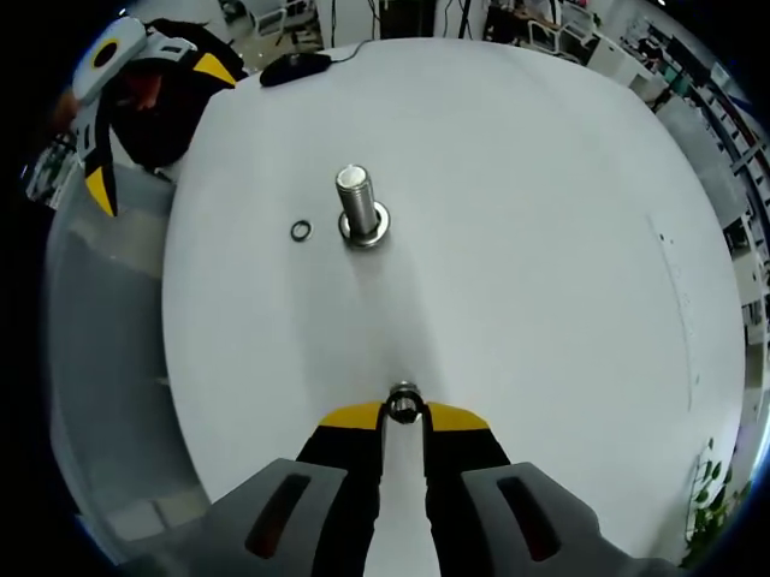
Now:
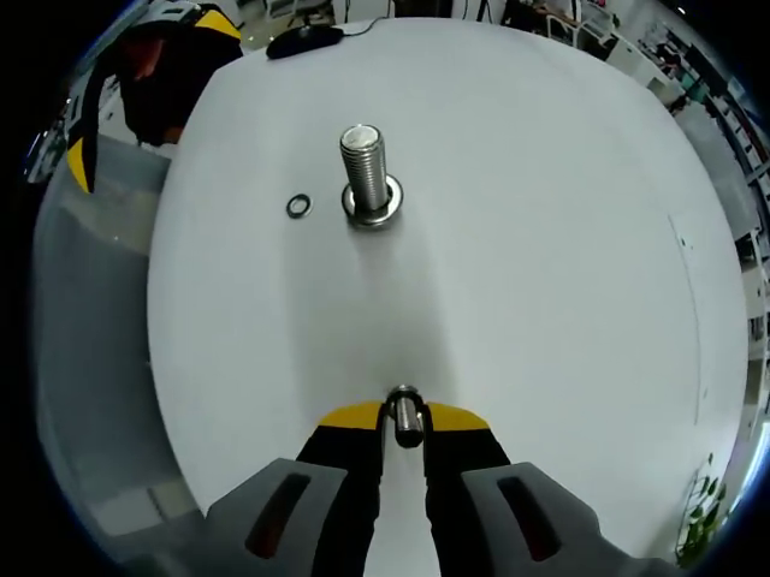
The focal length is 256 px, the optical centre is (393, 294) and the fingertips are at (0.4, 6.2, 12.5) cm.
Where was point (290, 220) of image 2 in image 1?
[293, 243]
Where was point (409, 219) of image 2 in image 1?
[398, 237]
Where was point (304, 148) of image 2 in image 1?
[302, 177]
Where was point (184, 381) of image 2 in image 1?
[200, 390]
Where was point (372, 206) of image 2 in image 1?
[364, 230]
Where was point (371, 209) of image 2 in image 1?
[364, 233]
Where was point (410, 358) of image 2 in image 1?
[405, 362]
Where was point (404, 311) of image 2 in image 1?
[397, 319]
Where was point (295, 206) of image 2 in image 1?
[297, 231]
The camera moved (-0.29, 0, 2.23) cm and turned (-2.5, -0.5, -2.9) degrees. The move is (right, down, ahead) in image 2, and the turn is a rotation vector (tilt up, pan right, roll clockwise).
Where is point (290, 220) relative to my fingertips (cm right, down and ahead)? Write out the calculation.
Match in image 1: (293, 243)
Lens distortion: small
Corrected for the turn = (293, 243) rotated by (2.5, 0.5, 2.9) degrees = (298, 226)
Parallax in x = 298 - 290 = 8 px, too small to triangulate
Estimated depth ≈ 15.7 cm
Right of the camera ≈ -6.9 cm
Down from the camera ≈ -5.0 cm
From the fingertips = (right, down, depth) - fingertips = (-6.9, -5.0, 15.7) - (0.4, 6.2, 12.5) = (-7.3, -11.2, 3.2) cm
Between the fingers? no
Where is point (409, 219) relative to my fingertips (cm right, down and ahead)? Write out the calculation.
Match in image 1: (398, 237)
Lens distortion: small
Corrected for the turn = (398, 237) rotated by (2.5, 0.5, 2.9) degrees = (403, 226)
Parallax in y = 226 - 219 = 7 px, too small to triangulate
Estimated depth ≈ 15.5 cm
Right of the camera ≈ 1.0 cm
Down from the camera ≈ -4.7 cm
From the fingertips = (right, down, depth) - fingertips = (1.0, -4.7, 15.5) - (0.4, 6.2, 12.5) = (0.6, -10.9, 3.0) cm
Between the fingers? no
